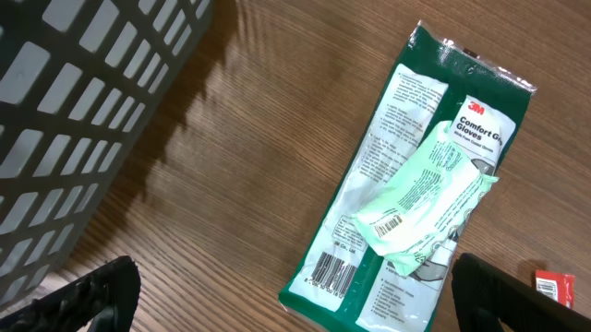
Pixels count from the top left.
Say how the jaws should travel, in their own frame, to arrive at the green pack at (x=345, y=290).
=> right by 0.045 metres, then down by 0.147 metres, then forward by 0.122 metres
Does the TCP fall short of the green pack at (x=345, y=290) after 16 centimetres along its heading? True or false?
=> false
